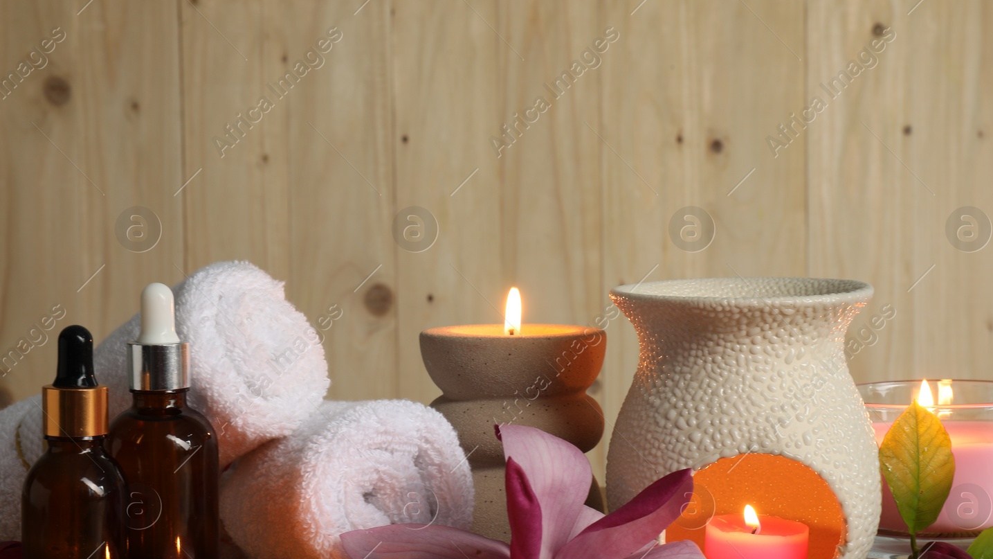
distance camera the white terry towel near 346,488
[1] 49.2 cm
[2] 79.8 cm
1
